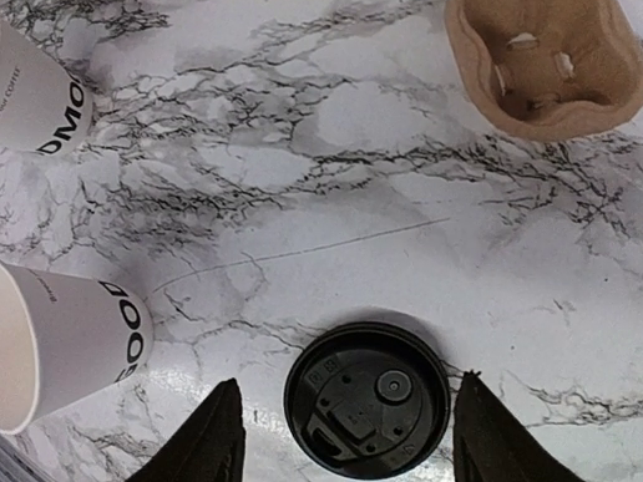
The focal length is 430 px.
From this camera angle, which side of the black lid should you search to find the cardboard cup carrier: left or right? -> right
Switching this landscape shot to portrait by rotating it 90 degrees to the left, is the black lid below or above the cardboard cup carrier? -> below
